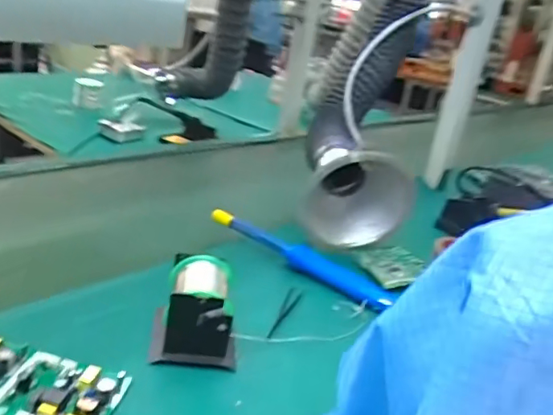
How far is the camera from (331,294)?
2.397 feet

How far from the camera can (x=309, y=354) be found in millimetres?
622

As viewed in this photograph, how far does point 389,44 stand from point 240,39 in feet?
1.512

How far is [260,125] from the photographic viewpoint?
5.710ft

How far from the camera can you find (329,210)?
3.106 feet

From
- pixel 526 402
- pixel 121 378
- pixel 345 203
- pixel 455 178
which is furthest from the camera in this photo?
pixel 455 178

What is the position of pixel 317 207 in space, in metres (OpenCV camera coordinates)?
(0.070, 0.001, 0.942)

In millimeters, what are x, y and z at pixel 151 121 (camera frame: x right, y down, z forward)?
(-373, -256, 1607)

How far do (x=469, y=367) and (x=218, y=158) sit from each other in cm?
115.4

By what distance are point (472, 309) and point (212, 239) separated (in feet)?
2.158

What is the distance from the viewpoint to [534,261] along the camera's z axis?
8.01 inches

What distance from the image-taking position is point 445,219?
1.085 m

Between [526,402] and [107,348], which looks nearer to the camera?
[526,402]

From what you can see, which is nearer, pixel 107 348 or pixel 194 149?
pixel 107 348

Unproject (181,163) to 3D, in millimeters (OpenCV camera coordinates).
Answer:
(-217, -100, 1225)

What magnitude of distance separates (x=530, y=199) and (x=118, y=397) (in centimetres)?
93.1

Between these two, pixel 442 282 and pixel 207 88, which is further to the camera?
pixel 207 88

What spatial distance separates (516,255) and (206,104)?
5.017 feet

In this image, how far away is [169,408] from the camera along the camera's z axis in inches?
19.94

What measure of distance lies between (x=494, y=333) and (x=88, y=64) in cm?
156.7

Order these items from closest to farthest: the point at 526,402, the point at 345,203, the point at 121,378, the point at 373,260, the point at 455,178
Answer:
the point at 526,402, the point at 121,378, the point at 373,260, the point at 345,203, the point at 455,178

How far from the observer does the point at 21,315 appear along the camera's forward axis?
588 mm

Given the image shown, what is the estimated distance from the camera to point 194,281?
0.590 meters
